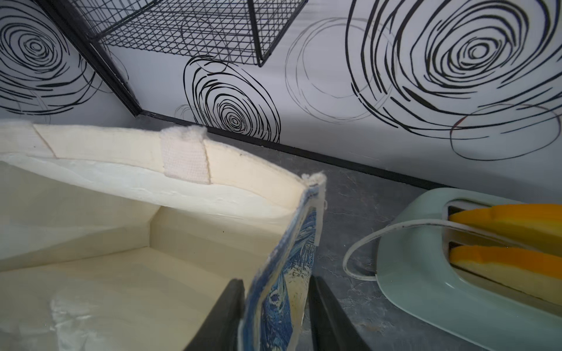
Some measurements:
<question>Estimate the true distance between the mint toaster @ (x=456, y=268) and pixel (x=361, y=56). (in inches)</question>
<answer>Best guess: 11.8 inches.</answer>
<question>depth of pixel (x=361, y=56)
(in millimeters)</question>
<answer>It's 323 millimeters away.</answer>
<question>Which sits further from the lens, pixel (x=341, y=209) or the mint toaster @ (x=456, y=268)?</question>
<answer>Pixel (x=341, y=209), it's more distant.</answer>
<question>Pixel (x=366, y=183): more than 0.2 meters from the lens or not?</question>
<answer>yes</answer>
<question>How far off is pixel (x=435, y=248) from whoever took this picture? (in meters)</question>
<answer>Its depth is about 0.211 meters.</answer>
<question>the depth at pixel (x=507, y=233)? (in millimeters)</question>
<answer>Somewhere near 178 millimeters.</answer>
